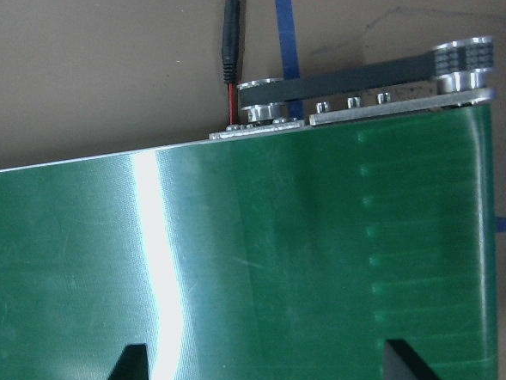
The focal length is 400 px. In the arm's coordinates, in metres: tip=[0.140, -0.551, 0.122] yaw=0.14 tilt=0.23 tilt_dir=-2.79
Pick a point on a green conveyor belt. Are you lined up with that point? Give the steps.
Green conveyor belt: at (264, 260)
Going straight down, the gripper lands at: (279, 299)
Error right in the image ~ -0.008 m
Error up in the image ~ 0.021 m
Image right, in the arm's axes = (cos(yaw), sin(yaw)) = (cos(0.14), sin(0.14)) = (0.990, 0.140)
Image up, in the arm's axes = (-sin(yaw), cos(yaw)) = (-0.140, 0.990)
Move = error right * image right + error up * image up = -0.008 * (0.990, 0.140) + 0.021 * (-0.140, 0.990) = (-0.011, 0.020) m
Target = tip + move = (0.140, -0.551) + (-0.011, 0.020) = (0.129, -0.531) m
Length of the move = sqrt((-0.011)**2 + 0.020**2) = 0.023 m
Lined up (within 0.02 m)? 0.023 >= 0.02, so no
